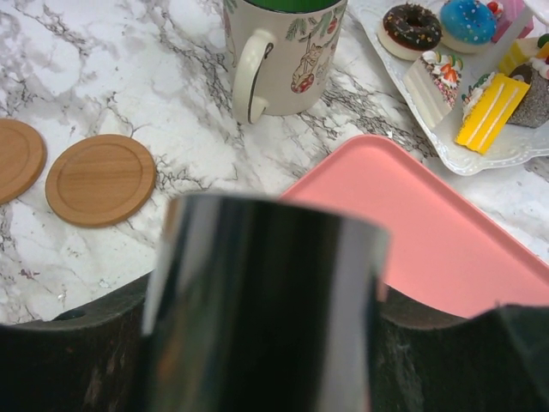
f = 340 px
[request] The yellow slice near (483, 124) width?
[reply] 1.2 inches.
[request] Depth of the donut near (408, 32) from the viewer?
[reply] 13.9 inches.
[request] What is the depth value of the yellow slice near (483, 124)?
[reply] 12.4 inches.
